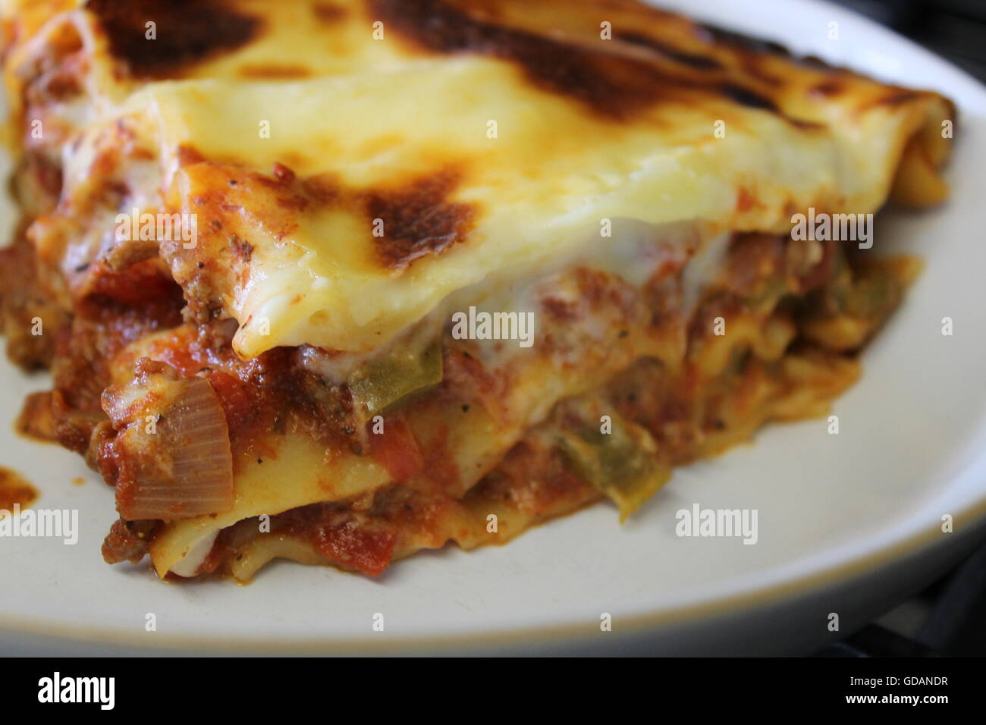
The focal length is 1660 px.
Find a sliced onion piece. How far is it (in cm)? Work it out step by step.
Position in the image: (170, 447)
Opposite edges: (156, 368), (181, 518)
Size in pixels = sqrt((181 - 156)**2 + (518 - 368)**2) = 152 px
Actual size ~ 2.1 cm
Depth = focal length * actual size / size in pixels = 1660 * 2.1 / 152 = 22.9 cm
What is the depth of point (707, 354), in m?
0.277
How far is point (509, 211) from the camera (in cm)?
24.1
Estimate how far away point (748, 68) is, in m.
0.306
